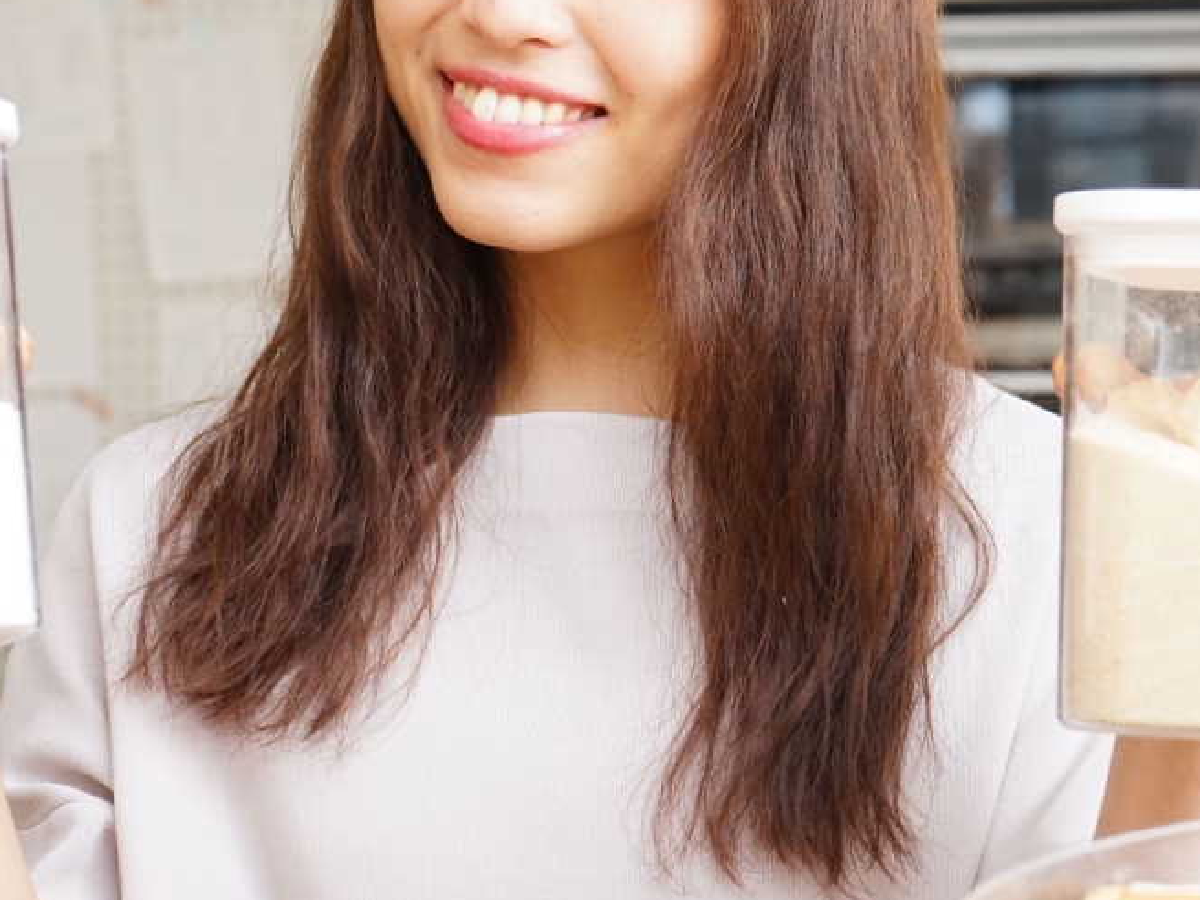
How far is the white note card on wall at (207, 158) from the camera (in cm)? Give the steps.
Endpoints: (205, 31), (221, 283)
Actual size ≈ 33.2 cm
Apparent size = √((221 - 205)² + (283 - 31)²) = 253 px
Focal length ≈ 2070 px
Distance = focal length × actual size / apparent size = 2070 × 33.2 / 253 = 271.6 cm
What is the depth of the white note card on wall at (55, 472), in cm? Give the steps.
Endpoints: (31, 393), (40, 547)
Actual size ≈ 20.2 cm
Apparent size = √((40 - 31)² + (547 - 393)²) = 154 px
Distance = focal length × actual size / apparent size = 2070 × 20.2 / 154 = 271.5 cm
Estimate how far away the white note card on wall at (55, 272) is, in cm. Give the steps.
Endpoints: (49, 155), (63, 391)
Actual size ≈ 31.1 cm
Apparent size = √((63 - 49)² + (391 - 155)²) = 236 px
Distance = focal length × actual size / apparent size = 2070 × 31.1 / 236 = 272.8 cm
